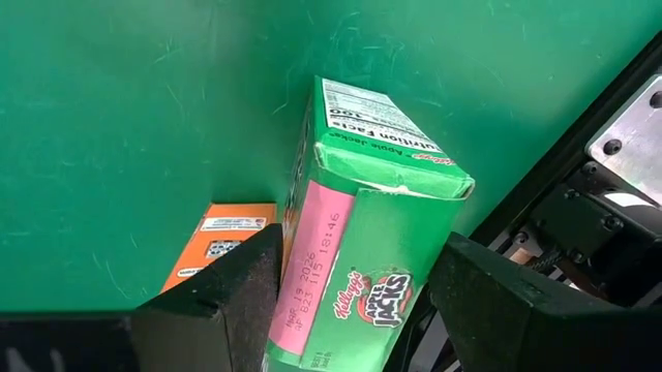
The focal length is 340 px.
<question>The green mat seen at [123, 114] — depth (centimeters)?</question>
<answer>Looks like 19.5 centimeters.</answer>
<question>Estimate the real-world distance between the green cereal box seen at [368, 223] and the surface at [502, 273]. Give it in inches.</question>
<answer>roughly 1.2 inches</answer>
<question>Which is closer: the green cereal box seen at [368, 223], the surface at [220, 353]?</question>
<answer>It's the surface at [220, 353].</answer>
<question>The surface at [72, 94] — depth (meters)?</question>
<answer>0.190 meters or so.</answer>
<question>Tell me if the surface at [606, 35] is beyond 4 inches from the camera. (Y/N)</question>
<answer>Y.</answer>
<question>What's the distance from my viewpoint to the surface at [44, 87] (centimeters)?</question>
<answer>18.8 centimeters or so.</answer>
